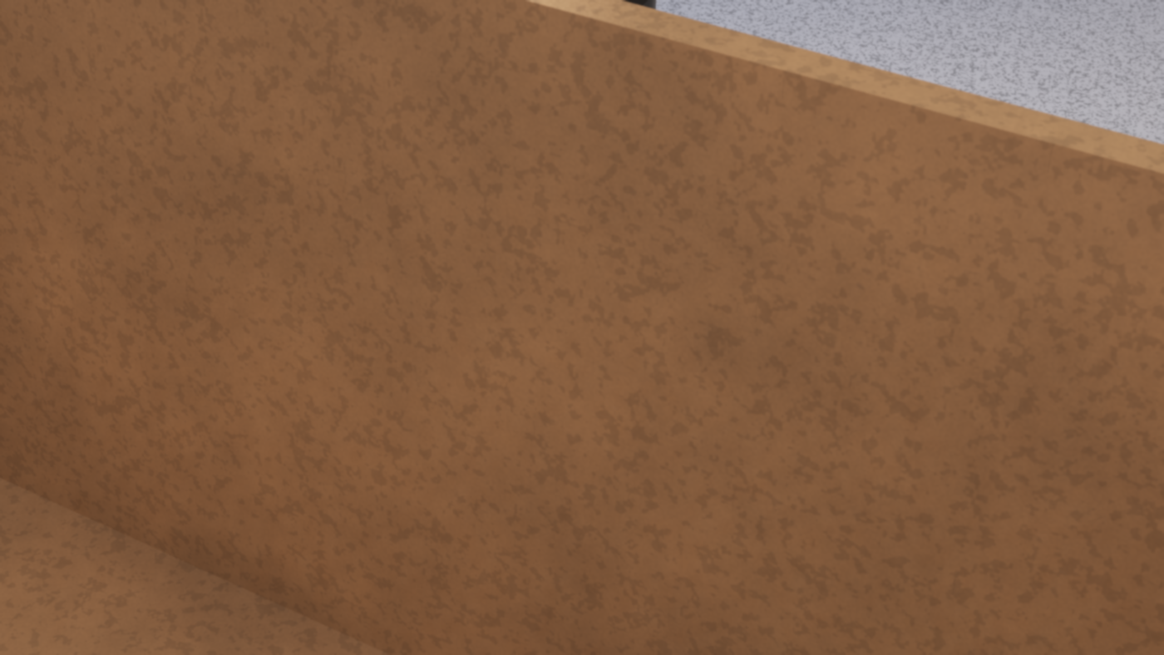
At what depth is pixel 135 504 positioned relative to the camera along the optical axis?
52.9 cm

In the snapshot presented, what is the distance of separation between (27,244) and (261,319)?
0.275 ft

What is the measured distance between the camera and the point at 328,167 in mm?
417

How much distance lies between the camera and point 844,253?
14.00 inches

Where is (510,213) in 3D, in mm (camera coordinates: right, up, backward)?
(-17, 26, -395)

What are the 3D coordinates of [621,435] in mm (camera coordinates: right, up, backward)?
(10, -26, -413)

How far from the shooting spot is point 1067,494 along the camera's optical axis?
14.09 inches

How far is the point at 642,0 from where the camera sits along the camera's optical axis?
0.67 m

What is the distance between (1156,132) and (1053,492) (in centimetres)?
48.9

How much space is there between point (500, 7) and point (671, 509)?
0.13 meters

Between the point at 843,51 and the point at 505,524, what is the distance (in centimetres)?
47.5

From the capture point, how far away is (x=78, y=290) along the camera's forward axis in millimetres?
490

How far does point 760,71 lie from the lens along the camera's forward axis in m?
0.34

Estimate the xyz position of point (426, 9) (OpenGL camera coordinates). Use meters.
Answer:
(-0.034, 0.070, -0.378)

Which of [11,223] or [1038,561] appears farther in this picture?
[11,223]

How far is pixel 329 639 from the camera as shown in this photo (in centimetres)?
50.7

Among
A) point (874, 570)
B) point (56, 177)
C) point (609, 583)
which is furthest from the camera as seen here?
point (56, 177)

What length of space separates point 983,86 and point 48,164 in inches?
19.85

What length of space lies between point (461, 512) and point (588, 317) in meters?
0.08

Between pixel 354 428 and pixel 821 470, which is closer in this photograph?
pixel 821 470

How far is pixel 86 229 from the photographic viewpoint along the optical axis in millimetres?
475

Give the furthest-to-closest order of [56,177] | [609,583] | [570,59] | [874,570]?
[56,177], [609,583], [874,570], [570,59]

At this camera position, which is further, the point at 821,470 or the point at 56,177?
the point at 56,177
